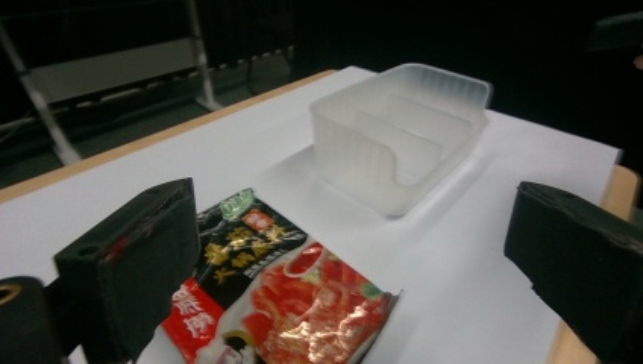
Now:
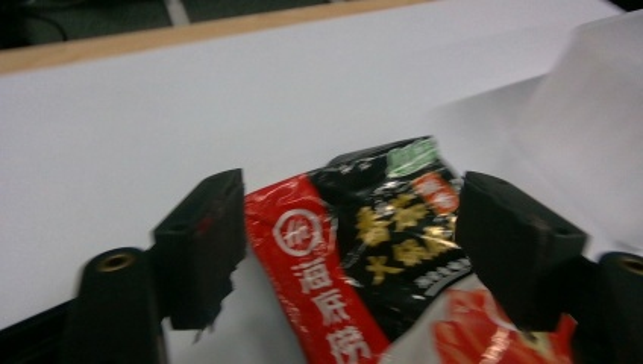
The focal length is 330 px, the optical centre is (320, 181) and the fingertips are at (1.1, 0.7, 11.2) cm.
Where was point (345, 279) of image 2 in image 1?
[198, 288]
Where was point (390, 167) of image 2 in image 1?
[225, 213]
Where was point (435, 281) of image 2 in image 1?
[255, 269]
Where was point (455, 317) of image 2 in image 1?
[265, 282]
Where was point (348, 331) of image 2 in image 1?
[199, 315]
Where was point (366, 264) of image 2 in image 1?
[213, 276]
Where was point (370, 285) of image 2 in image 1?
[216, 286]
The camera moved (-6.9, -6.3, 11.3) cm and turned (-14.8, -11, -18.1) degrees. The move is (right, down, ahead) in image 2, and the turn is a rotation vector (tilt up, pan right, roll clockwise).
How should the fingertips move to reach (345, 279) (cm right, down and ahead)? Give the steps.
Match in image 1: (198, 288)
Lens distortion: small
Corrected for the turn = (198, 288) rotated by (14.8, 11, 18.1) degrees = (257, 168)
Disparity in y = 168 - 279 = -111 px
Pixels from centre = 168 - 181 = -13 px
Depth = (focal length * move down - pixels from centre * move ahead) / disparity = (330 * (-6.3) - (-13) * 11.3) / (-111) = (-2079 - (-146.9)) / (-111) = -1932.1 / (-111) = 17.4 cm
Right of the camera = (x - centre x) * depth / focal length = (345 - 320) * 17.4 / 330 = 1.3 cm
Down from the camera = (y - centre y) * depth / focal length = (279 - 181) * 17.4 / 330 = 5.2 cm
From the fingertips = (right, down, depth) - fingertips = (1.3, 5.2, 17.4) - (1.1, 0.7, 11.2) = (0.2, 4.5, 6.2) cm
Between the fingers? no
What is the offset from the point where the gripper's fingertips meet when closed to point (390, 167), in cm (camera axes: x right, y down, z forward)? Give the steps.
Match in image 1: (225, 213)
Lens distortion: small
Corrected for the turn = (225, 213) rotated by (14.8, 11, 18.1) degrees = (297, 108)
Disparity in x = 297 - 390 = -93 px
Pixels from centre = 297 - 320 = -23 px
Depth = (focal length * move right - pixels from centre * move ahead) / disparity = (330 * (-6.9) - (-23) * 11.3) / (-93) = (-2277 - (-259.9)) / (-93) = -2017.1 / (-93) = 21.7 cm
Right of the camera = (x - centre x) * depth / focal length = (390 - 320) * 21.7 / 330 = 4.6 cm
Down from the camera = (y - centre y) * depth / focal length = (167 - 181) * 21.7 / 330 = -0.9 cm
From the fingertips = (right, down, depth) - fingertips = (4.6, -0.9, 21.7) - (1.1, 0.7, 11.2) = (3.5, -1.6, 10.5) cm
Between the fingers? no
